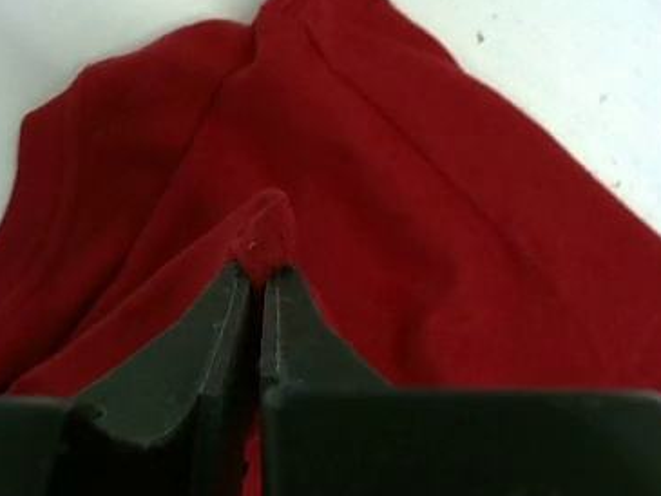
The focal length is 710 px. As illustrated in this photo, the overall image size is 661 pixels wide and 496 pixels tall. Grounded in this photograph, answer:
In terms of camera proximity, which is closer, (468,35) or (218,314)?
(218,314)

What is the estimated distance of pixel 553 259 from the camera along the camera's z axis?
0.26 meters

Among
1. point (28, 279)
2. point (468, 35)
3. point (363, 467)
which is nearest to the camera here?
point (363, 467)

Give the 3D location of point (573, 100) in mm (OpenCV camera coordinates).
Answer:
(93, -57, 271)

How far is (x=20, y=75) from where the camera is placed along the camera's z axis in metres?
0.24

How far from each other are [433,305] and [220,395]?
16.7cm

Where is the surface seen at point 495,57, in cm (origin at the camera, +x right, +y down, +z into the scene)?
(6.3, -7.3, 26.6)

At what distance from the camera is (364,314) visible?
25.2cm

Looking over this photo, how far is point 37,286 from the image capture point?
233 mm

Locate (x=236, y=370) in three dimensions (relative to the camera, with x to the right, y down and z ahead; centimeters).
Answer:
(-1.4, 1.8, 10.6)

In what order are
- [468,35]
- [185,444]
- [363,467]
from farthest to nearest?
[468,35], [185,444], [363,467]

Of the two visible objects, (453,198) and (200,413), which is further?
(453,198)

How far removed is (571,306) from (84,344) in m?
0.17

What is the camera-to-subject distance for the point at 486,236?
25.6 centimetres

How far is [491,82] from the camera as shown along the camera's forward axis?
0.872ft

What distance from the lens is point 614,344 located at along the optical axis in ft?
0.87

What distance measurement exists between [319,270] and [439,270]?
0.04 meters

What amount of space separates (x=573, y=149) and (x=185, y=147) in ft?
0.48

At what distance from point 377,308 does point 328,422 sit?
219 mm

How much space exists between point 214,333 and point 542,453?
76 mm

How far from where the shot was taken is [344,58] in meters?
0.24

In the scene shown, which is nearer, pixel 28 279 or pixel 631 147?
pixel 28 279

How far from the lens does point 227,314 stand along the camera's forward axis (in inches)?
4.47
